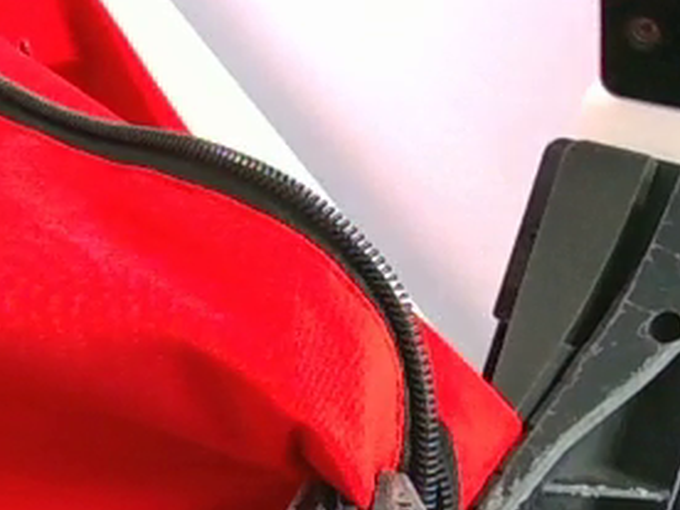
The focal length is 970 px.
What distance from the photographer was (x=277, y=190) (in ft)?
0.540

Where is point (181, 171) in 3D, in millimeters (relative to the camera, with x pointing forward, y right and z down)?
(175, -28, -14)

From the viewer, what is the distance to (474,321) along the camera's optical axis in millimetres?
775

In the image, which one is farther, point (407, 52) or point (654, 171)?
point (407, 52)

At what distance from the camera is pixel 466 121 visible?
751 millimetres

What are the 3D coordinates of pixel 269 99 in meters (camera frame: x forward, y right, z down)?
(0.812, -0.057, -0.124)

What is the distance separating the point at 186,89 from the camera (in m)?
0.718

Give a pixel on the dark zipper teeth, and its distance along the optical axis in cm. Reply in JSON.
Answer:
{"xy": [420, 410], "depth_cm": 14.9}

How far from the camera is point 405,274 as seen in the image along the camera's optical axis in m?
0.792

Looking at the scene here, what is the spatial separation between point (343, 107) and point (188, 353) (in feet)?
2.148

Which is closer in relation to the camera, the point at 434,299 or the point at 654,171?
the point at 654,171

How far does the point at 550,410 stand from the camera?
196mm

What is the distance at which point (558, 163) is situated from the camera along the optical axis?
24.7 cm

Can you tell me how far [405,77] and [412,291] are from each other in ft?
0.550

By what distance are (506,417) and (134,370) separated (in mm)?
79

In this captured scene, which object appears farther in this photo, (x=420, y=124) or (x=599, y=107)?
(x=420, y=124)

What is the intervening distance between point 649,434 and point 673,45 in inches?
3.80

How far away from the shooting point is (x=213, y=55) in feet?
2.590
